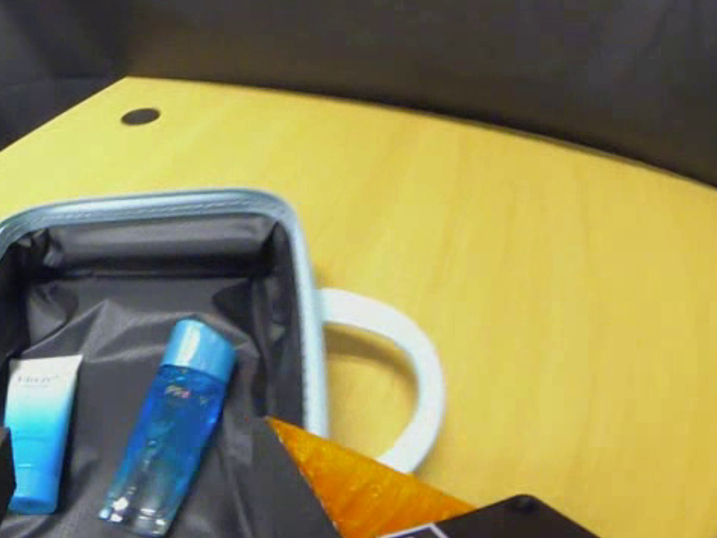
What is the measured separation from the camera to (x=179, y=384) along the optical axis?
0.270m

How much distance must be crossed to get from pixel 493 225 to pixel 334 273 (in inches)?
6.82

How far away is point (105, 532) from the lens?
0.680 ft

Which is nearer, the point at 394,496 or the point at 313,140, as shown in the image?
the point at 394,496

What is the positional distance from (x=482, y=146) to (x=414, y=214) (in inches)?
7.21

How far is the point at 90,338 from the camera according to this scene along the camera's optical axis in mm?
300

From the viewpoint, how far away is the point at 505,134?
600 mm

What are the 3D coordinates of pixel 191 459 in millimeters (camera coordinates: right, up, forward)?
(-83, -123, 246)

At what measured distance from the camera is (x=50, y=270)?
1.074ft

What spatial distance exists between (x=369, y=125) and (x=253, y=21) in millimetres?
211

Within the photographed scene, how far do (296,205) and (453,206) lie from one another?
15.7cm

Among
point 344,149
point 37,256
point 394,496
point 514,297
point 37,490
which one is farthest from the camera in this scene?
point 344,149

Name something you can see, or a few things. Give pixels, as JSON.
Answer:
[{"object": "wooden table", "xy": [567, 276]}]

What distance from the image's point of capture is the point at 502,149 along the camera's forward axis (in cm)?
57.0

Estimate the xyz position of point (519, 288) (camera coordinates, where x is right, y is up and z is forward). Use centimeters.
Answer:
(14.1, -2.0, 40.2)

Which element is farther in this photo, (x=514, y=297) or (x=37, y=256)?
(x=514, y=297)

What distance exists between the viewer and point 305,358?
0.242 m

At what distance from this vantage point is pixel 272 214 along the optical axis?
13.20 inches
